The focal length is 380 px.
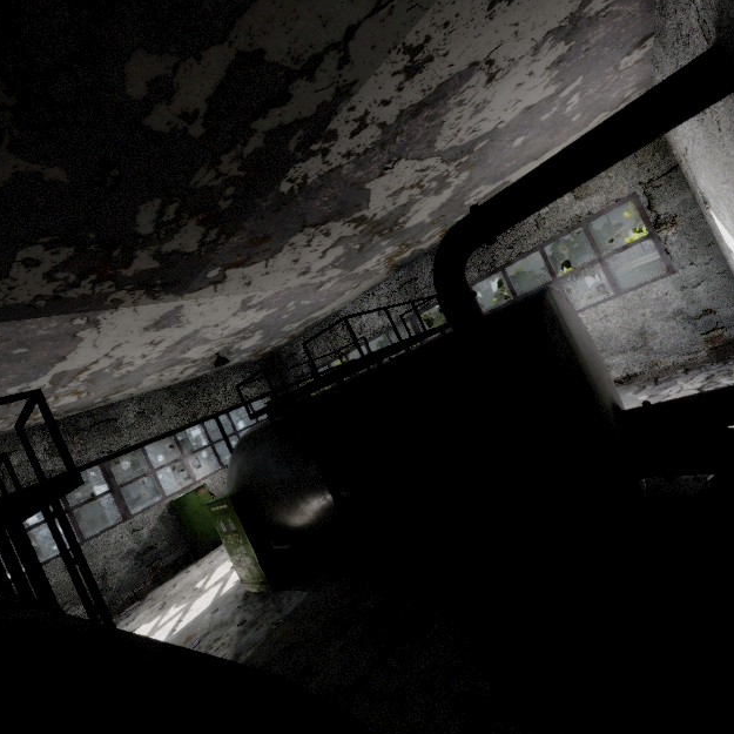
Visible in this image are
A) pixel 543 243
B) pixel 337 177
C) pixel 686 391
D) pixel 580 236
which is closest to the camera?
pixel 337 177

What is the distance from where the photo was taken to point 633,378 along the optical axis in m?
11.4

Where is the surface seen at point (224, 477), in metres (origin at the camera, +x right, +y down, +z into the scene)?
(-6.32, 4.88, 16.76)

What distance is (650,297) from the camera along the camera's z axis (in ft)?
35.0

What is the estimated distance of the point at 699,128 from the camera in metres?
6.51

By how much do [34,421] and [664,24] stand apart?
18036 millimetres

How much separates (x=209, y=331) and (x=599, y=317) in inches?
470

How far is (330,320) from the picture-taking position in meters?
17.7

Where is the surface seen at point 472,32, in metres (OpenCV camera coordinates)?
(1.28, -4.07, 4.53)

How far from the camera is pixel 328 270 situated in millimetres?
10925

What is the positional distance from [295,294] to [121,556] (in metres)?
11.0

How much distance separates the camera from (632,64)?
7.14 m

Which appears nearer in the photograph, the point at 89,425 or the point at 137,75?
the point at 137,75

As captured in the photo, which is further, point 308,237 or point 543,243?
point 543,243

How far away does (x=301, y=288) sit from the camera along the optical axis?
449 inches

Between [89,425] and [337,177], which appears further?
[89,425]

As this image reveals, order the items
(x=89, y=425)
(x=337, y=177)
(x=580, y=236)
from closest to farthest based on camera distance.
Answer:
(x=337, y=177) < (x=89, y=425) < (x=580, y=236)

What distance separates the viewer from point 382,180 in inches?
280

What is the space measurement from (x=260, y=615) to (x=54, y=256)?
768cm

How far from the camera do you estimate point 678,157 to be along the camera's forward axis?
30.6ft

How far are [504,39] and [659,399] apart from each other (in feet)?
28.6

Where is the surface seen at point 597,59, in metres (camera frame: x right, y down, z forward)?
(3.95, -5.30, 6.40)

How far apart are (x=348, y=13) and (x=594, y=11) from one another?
400cm
